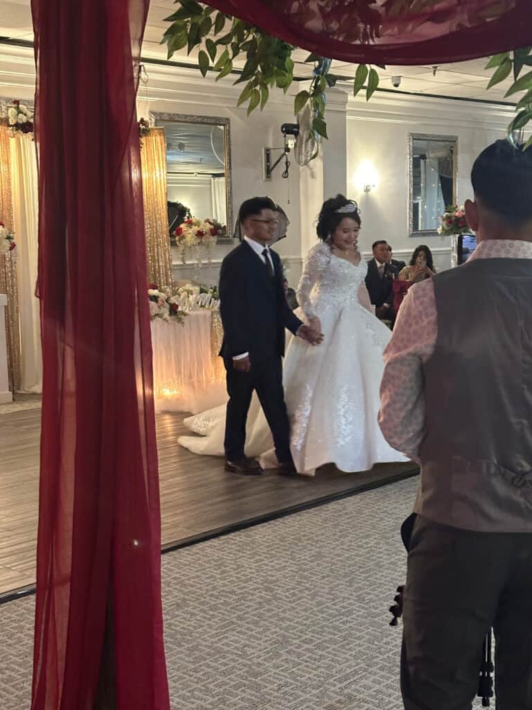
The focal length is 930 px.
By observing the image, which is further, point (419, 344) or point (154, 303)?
point (154, 303)

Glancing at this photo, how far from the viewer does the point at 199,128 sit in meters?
11.0

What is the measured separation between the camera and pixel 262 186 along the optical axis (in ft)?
38.6

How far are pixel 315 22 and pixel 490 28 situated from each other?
1.57 ft

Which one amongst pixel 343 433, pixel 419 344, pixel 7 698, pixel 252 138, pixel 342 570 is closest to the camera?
pixel 419 344

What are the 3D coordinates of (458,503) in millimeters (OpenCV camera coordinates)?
(397, 304, 1903)

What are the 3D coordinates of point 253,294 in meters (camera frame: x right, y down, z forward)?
(-0.07, -0.37, 5.62)

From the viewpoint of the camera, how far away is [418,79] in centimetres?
1235

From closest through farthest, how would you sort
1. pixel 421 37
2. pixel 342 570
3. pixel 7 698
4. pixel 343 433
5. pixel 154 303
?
1. pixel 421 37
2. pixel 7 698
3. pixel 342 570
4. pixel 343 433
5. pixel 154 303

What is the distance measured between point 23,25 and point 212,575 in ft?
19.7

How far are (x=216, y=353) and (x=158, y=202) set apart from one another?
8.62ft

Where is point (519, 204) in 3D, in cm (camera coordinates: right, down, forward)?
(53, -32, 195)

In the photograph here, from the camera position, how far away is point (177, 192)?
424 inches

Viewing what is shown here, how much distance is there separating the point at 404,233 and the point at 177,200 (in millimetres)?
4694

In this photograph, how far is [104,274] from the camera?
85.7 inches

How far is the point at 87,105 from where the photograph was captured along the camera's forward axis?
2164 millimetres

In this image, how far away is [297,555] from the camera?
4352 millimetres

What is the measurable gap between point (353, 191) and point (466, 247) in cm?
243

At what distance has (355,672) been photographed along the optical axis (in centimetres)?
318

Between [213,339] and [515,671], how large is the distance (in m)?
6.47

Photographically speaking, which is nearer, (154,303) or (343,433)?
(343,433)

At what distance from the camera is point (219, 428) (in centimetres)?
658

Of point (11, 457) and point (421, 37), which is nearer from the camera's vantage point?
point (421, 37)
